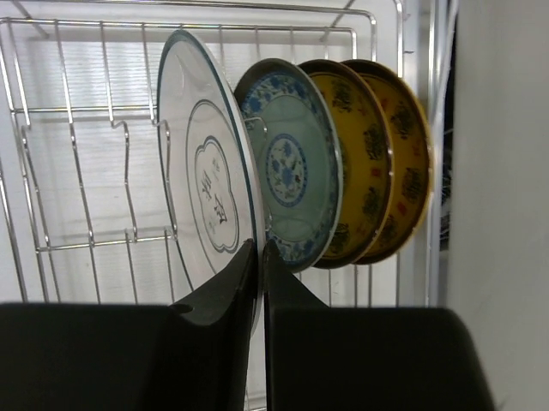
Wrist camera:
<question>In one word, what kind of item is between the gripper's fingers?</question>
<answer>Plate</answer>
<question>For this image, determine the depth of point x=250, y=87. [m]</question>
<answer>0.255</answer>
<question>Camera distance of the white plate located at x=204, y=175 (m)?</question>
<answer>0.200</answer>
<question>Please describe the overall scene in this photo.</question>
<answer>Several decorated dishes stand on edge in a metal wire rack, seen from close above. A white one is at the front, with a pale blue-green one and two yellow patterned ones behind it. Part of the gripper shows along the bottom edge.</answer>
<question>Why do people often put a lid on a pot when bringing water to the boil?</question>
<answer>The lid keeps heat in, so the water boils sooner.</answer>
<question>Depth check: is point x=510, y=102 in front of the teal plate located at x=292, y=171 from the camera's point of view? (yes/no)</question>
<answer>No</answer>
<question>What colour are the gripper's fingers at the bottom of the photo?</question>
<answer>Black</answer>
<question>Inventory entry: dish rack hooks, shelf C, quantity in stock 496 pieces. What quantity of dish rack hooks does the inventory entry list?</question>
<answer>496 pieces</answer>
